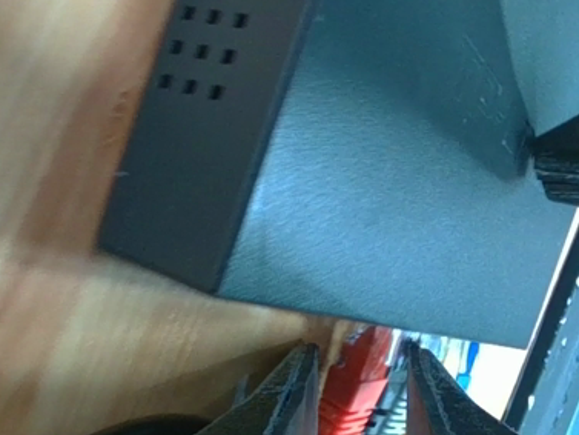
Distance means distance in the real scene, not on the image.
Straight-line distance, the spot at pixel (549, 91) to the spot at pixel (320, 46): 9.4 cm.
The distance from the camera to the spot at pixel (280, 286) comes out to 9.7 cm.
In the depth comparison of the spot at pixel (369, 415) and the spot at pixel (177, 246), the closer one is the spot at pixel (177, 246).
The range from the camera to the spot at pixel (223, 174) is 9.0 cm.
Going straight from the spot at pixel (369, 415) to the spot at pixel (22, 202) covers 10.2 cm.
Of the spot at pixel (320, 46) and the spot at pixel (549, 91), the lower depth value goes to the spot at pixel (320, 46).
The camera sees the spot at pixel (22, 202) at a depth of 9.0 cm.
